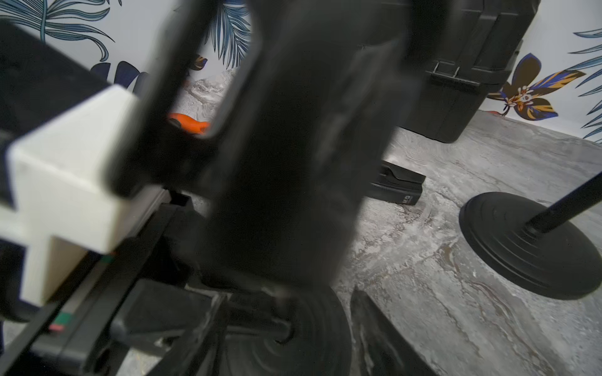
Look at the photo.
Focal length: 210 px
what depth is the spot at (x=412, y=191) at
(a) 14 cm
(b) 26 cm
(b)
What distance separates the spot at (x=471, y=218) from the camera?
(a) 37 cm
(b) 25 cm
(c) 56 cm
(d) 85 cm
(b)
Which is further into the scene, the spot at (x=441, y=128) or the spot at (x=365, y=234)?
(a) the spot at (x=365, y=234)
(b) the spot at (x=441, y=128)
(b)
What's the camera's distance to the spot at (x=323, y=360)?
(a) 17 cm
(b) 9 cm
(a)
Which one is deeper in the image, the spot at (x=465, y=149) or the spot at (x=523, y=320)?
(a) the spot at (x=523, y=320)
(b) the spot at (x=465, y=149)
(b)
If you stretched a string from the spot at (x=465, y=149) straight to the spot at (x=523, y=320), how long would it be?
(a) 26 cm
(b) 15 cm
(a)
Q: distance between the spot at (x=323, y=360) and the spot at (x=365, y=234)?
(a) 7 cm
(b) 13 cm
(b)
